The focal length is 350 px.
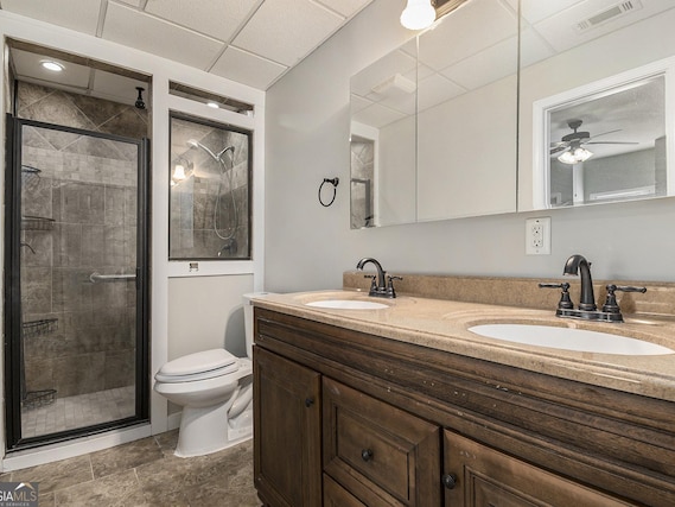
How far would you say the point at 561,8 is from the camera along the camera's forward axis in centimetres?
110

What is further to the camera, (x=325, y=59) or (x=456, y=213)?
(x=325, y=59)

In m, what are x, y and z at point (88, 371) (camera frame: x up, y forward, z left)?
(-0.78, 2.35, 1.65)

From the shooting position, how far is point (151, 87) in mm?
2291

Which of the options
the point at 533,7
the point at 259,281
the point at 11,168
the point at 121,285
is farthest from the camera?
the point at 259,281

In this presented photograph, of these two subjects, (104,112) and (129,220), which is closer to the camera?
(129,220)

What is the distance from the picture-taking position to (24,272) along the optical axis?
197 centimetres

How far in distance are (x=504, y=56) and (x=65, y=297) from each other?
2641mm

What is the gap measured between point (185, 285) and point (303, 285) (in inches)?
31.8

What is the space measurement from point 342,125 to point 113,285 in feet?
5.74

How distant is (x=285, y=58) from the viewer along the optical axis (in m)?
2.30

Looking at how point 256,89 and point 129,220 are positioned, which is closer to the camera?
point 129,220

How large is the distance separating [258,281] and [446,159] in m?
1.75

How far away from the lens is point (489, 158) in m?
1.31

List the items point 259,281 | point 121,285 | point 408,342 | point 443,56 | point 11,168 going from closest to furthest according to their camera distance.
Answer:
point 408,342
point 443,56
point 11,168
point 121,285
point 259,281

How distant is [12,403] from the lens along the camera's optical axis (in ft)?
6.19

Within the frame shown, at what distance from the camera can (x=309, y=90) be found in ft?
7.49

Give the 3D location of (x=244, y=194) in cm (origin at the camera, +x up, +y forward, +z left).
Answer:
(46, 271, 71)

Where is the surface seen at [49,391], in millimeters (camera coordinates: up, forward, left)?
(-839, 2170, 1757)

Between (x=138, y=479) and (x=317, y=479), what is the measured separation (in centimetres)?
122

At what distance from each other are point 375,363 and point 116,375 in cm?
216

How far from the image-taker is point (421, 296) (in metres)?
1.48

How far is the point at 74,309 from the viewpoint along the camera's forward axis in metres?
2.22
